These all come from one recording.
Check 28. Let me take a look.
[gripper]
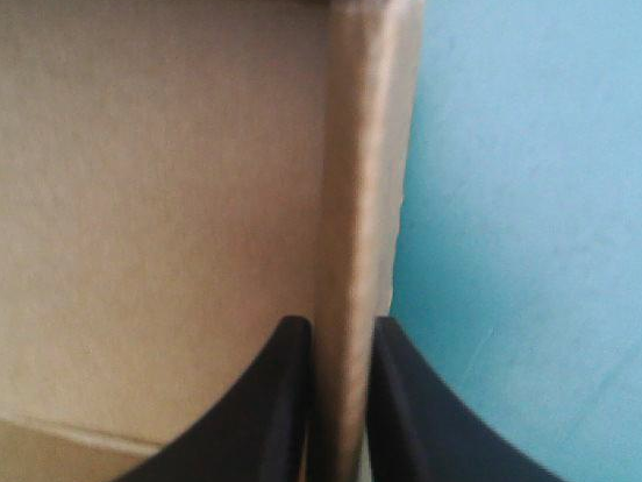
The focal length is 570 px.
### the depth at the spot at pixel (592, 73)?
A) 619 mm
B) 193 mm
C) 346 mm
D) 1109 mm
B

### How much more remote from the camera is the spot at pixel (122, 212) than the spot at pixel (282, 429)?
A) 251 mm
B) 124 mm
B

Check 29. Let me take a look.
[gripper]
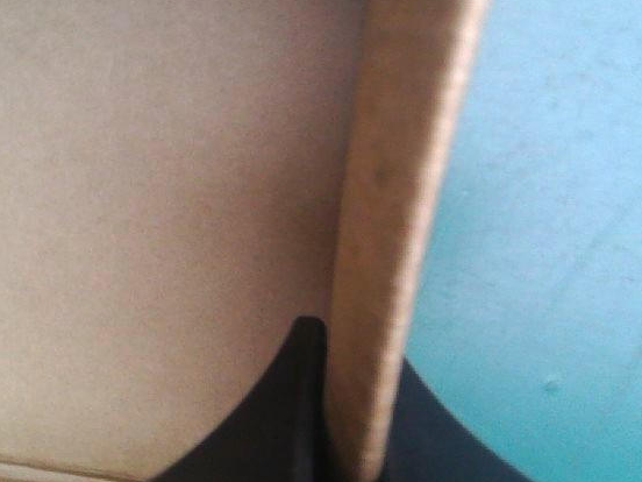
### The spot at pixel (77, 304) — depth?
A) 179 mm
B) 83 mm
A

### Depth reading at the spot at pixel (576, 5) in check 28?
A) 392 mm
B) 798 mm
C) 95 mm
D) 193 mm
D

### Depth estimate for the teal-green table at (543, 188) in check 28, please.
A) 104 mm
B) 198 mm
B

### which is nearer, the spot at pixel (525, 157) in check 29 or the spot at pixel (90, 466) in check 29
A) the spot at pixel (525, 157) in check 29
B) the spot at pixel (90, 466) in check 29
A

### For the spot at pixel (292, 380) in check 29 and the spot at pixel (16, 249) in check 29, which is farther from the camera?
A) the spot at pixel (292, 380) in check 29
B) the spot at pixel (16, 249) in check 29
B

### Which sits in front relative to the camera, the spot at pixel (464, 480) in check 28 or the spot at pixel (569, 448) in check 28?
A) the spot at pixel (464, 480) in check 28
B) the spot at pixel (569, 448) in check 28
A

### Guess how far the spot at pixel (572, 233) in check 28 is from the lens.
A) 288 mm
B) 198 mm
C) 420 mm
B

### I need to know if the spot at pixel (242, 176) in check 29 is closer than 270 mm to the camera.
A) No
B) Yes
B

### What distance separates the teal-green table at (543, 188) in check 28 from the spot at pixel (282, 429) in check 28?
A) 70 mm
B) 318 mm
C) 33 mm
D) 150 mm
D

